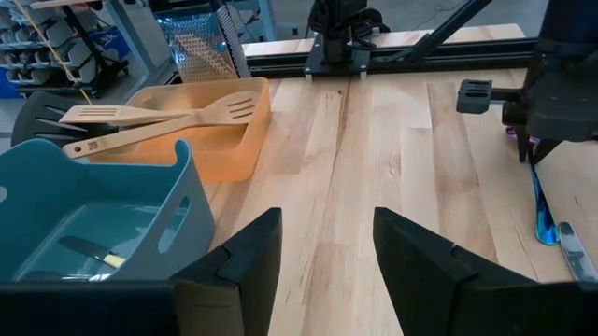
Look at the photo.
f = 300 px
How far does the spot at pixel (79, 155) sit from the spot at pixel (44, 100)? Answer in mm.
Around 120 mm, point to point.
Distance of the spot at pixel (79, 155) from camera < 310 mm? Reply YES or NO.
NO
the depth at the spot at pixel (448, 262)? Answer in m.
It's 0.065 m away.
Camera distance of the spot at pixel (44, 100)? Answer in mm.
About 447 mm from the camera.
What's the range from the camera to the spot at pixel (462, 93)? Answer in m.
About 0.373 m from the camera.
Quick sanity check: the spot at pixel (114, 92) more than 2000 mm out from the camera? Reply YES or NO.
YES
